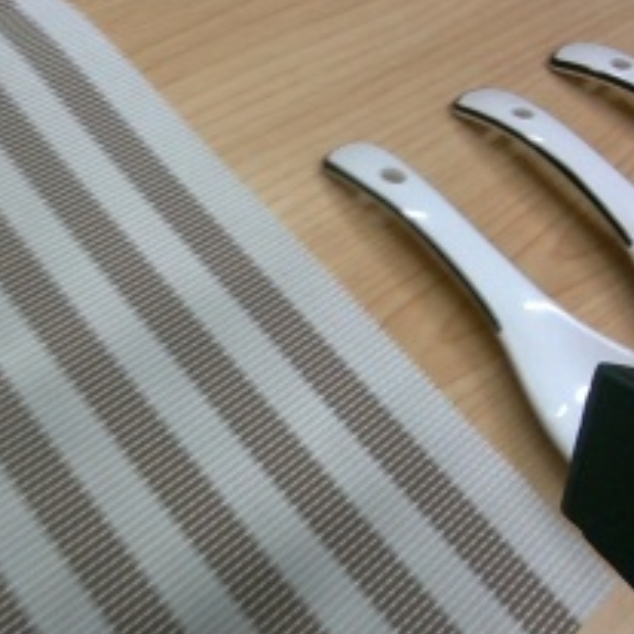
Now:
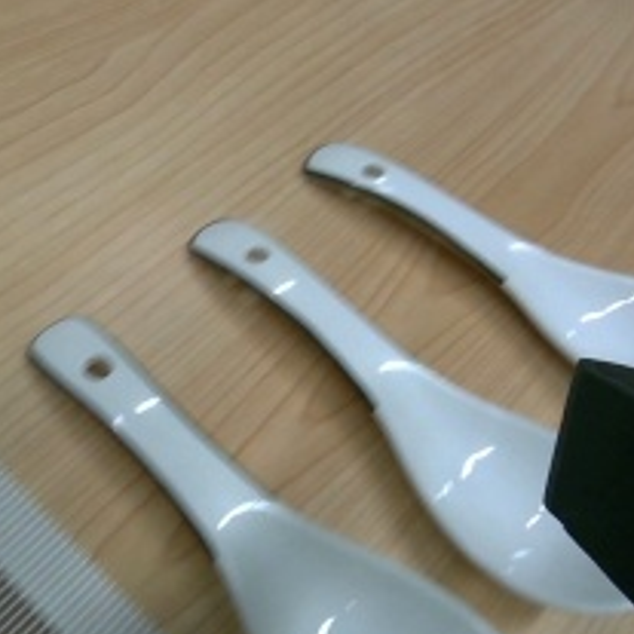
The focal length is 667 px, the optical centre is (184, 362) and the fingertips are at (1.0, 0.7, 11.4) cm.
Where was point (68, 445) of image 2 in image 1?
[356, 240]
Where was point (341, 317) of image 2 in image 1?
[601, 170]
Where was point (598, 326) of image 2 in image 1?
out of view
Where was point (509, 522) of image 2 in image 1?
out of view
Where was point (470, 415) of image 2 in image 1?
out of view
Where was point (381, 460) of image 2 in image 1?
[629, 294]
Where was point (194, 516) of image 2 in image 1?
[483, 295]
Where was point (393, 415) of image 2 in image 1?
out of view
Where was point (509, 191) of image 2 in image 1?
out of view
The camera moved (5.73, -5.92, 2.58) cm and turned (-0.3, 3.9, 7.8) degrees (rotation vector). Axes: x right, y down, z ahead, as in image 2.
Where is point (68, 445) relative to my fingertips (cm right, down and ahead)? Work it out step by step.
Same point in image 1: (356, 240)
Lens distortion: small
With the camera's turn undone = (356, 240) rotated by (0.3, -3.9, -7.8) degrees = (291, 219)
Disparity in y = 219 − 445 = -226 px
Pixels from centre = 219 − 362 = -143 px
Depth = (focal length × move down − pixels from centre × move ahead) ÷ disparity = (667 × (-5.92) − (-143) × 2.58) ÷ (-226) = (-3948.64 − (-368.94)) ÷ (-226) = -3579.7 ÷ (-226) = 15.8 cm
Right of the camera = (x − centre x) × depth ÷ focal length = (68 − 184) × 15.8 ÷ 667 = -2.7 cm
Down from the camera = (y − centre y) × depth ÷ focal length = (445 − 362) × 15.8 ÷ 667 = 2.0 cm
From the fingertips = (right, down, depth) − fingertips = (-2.7, 2.0, 15.8) − (1.0, 0.7, 11.4) = (-3.7, 1.3, 4.4) cm
Between the fingers? no
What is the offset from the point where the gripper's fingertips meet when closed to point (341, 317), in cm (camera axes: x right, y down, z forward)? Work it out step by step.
Same point in image 1: (601, 170)
Lens distortion: small
With the camera's turn undone = (601, 170) rotated by (0.3, -3.9, -7.8) degrees = (513, 124)
Disparity in y = 124 − 317 = -193 px
Pixels from centre = 124 − 362 = -238 px
Depth = (focal length × move down − pixels from centre × move ahead) ÷ disparity = (667 × (-5.92) − (-238) × 2.58) ÷ (-193) = (-3948.64 − (-614.04)) ÷ (-193) = -3334.6 ÷ (-193) = 17.3 cm
Right of the camera = (x − centre x) × depth ÷ focal length = (341 − 184) × 17.3 ÷ 667 = 4.1 cm
Down from the camera = (y − centre y) × depth ÷ focal length = (317 − 362) × 17.3 ÷ 667 = -1.2 cm
From the fingertips = (right, down, depth) − fingertips = (4.1, -1.2, 17.3) − (1.0, 0.7, 11.4) = (3.1, -1.9, 5.9) cm
Between the fingers? no
